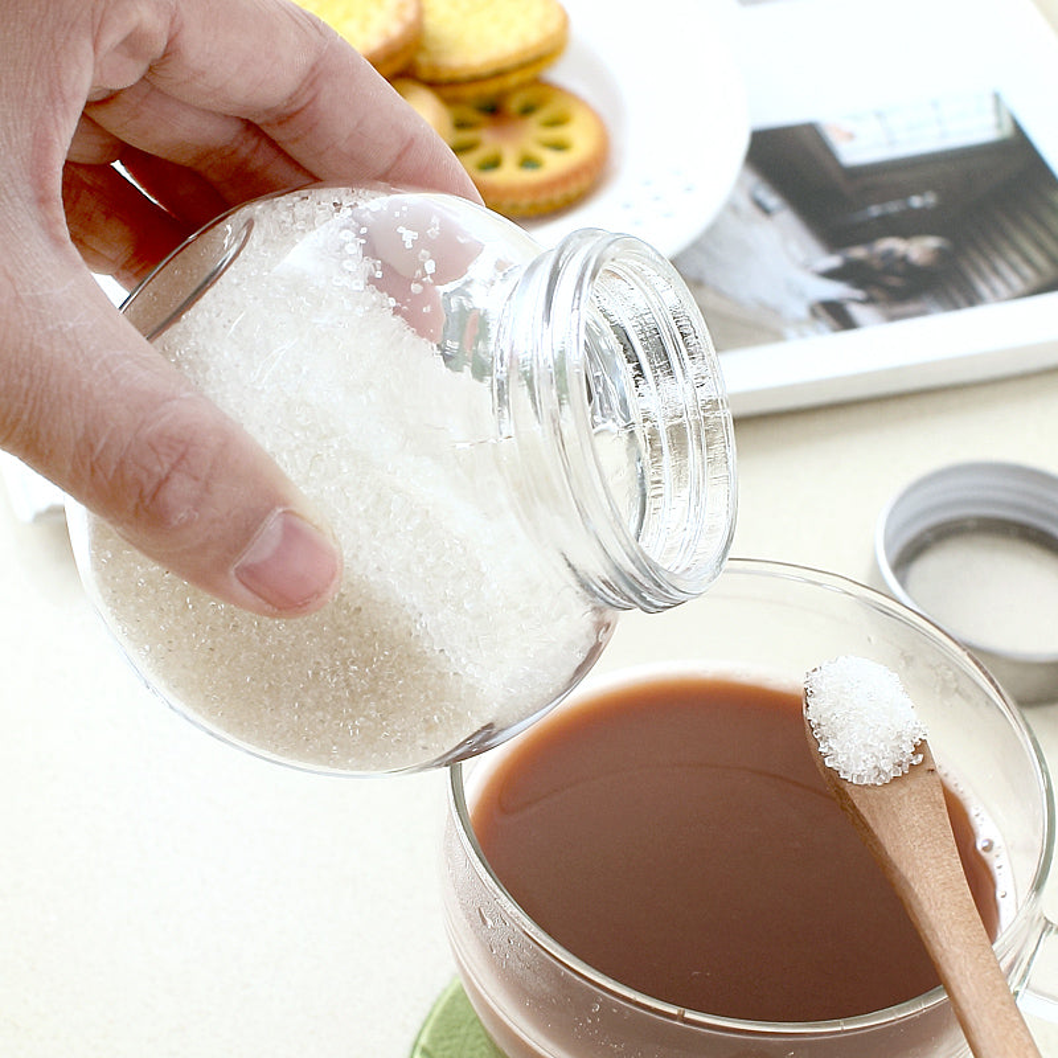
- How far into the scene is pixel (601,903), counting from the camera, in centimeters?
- The camera is 31.8 centimeters from pixel (601,903).
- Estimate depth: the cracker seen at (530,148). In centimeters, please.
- Close to 55.8 centimeters.
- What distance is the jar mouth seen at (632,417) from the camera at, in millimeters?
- That's 325 millimeters.
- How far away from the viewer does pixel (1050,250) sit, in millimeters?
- Pixel (1050,250) sits about 535 millimeters away.
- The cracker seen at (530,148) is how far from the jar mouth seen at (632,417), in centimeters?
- approx 24.8 centimeters
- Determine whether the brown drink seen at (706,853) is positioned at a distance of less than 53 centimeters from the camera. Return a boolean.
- True
